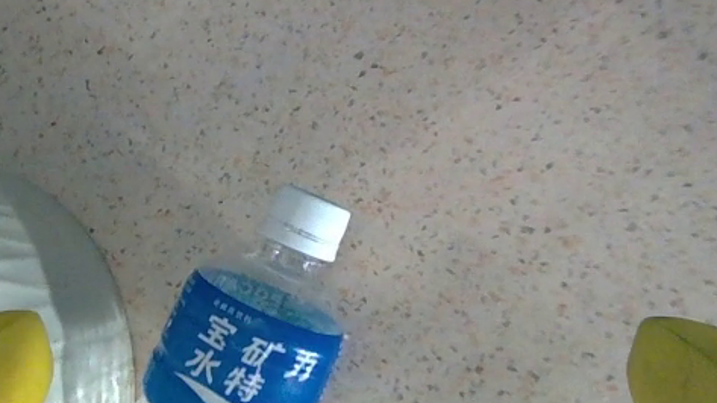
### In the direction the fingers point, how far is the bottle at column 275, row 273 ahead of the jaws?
9.8 centimetres.

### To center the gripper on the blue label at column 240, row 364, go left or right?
Left.

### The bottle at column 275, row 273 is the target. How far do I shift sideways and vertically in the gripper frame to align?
2.2 centimetres left, 7.0 centimetres down.

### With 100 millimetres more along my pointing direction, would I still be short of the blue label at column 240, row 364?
No.

